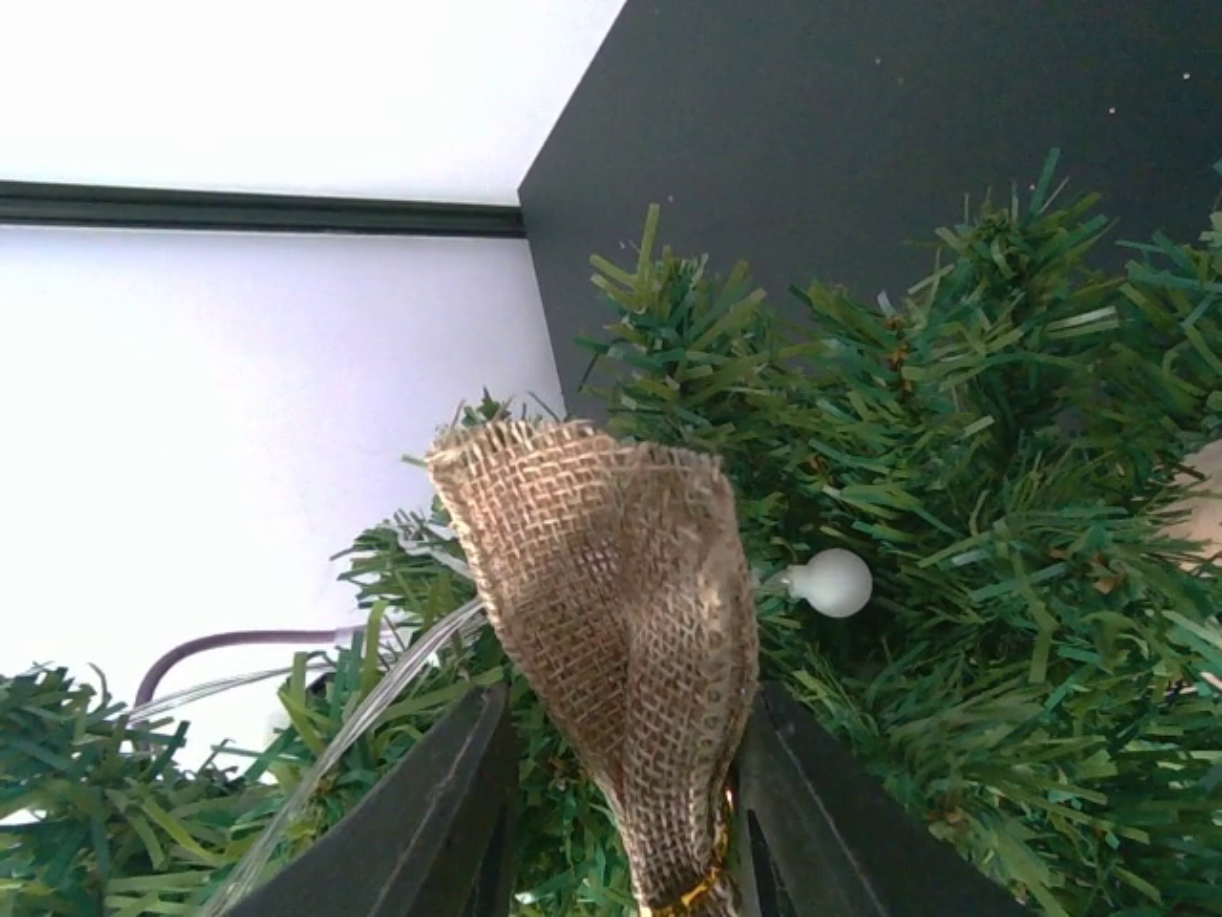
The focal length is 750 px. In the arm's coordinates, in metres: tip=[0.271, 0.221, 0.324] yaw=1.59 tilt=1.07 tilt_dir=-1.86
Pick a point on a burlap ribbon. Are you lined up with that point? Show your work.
Burlap ribbon: at (600, 543)
Where the gripper would land, going straight down: (625, 721)
Gap right in the image ~ -0.004 m
Gap up in the image ~ 0.023 m
Image right, in the arm's axes = (cos(yaw), sin(yaw)) = (cos(1.59), sin(1.59)) = (-0.019, 1.000)
Image up, in the arm's axes = (-sin(yaw), cos(yaw)) = (-1.000, -0.019)
Move = gap right * image right + gap up * image up = -0.004 * (-0.019, 1.000) + 0.023 * (-1.000, -0.019) = (-0.023, -0.004) m
Target = tip + move = (0.271, 0.221) + (-0.023, -0.004) = (0.248, 0.217) m
Distance to move = sqrt((-0.023)**2 + (-0.004)**2) = 0.023 m
Lined up (within 0.02 m)? 0.023 >= 0.02, so no
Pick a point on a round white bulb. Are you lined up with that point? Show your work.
Round white bulb: at (833, 581)
Where the gripper would land, going straight down: (625, 721)
Gap right in the image ~ -0.038 m (measured in the arm's xy plane; from this camera angle, the point appears right of the landing spot)
Gap up in the image ~ -0.007 m (measured in the arm's xy plane; from this camera angle, the point appears above the landing spot)
Image right, in the arm's axes = (cos(yaw), sin(yaw)) = (cos(1.59), sin(1.59)) = (-0.019, 1.000)
Image up, in the arm's axes = (-sin(yaw), cos(yaw)) = (-1.000, -0.019)
Move = gap right * image right + gap up * image up = -0.038 * (-0.019, 1.000) + (-0.007) * (-1.000, -0.019) = (0.008, -0.038) m
Target = tip + move = (0.271, 0.221) + (0.008, -0.038) = (0.279, 0.183) m
Distance to move = sqrt(0.008**2 + (-0.038)**2) = 0.039 m
Lined up (within 0.02 m)? 0.039 >= 0.02, so no
